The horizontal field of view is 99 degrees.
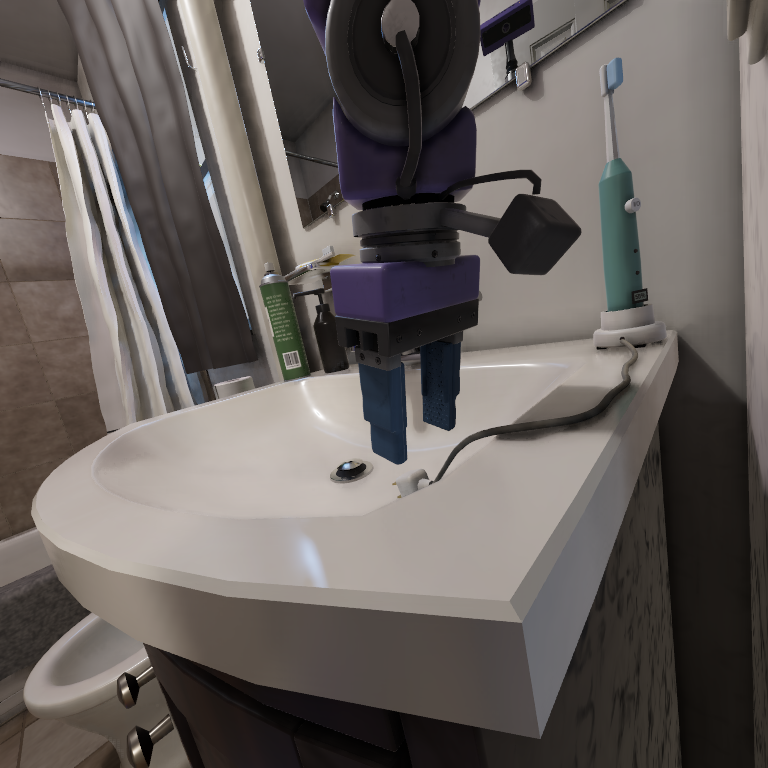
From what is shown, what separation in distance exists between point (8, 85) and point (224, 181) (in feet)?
3.271

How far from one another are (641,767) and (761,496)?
24.7cm

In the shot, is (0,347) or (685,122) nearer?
(685,122)

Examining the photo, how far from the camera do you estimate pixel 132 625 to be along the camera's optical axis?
0.132m

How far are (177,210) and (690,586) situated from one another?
1.441 metres

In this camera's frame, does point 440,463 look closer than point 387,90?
No

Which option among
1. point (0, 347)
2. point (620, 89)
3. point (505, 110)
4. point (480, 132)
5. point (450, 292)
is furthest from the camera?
point (0, 347)

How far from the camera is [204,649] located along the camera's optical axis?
11.3 centimetres

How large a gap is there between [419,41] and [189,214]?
45.21 inches

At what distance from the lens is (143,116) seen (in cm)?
107.7

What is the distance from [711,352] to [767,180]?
0.253 m

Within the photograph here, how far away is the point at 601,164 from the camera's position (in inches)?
14.51

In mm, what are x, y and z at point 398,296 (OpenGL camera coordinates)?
(8, 47, -176)

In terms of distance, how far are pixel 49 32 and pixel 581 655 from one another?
280.3 cm

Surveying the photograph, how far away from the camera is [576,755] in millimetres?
159

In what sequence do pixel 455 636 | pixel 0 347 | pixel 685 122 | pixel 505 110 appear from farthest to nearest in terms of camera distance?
pixel 0 347 → pixel 505 110 → pixel 685 122 → pixel 455 636

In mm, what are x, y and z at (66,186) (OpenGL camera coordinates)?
(-1259, 783, -1292)

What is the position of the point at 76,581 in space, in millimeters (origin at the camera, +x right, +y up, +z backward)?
(-147, -94, -155)

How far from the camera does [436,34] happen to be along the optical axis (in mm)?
136

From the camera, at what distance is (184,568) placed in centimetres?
11.4

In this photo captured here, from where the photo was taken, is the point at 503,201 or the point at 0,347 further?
the point at 0,347

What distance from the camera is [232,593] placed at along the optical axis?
0.100 m

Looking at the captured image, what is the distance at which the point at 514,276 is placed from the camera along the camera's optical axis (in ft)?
1.528
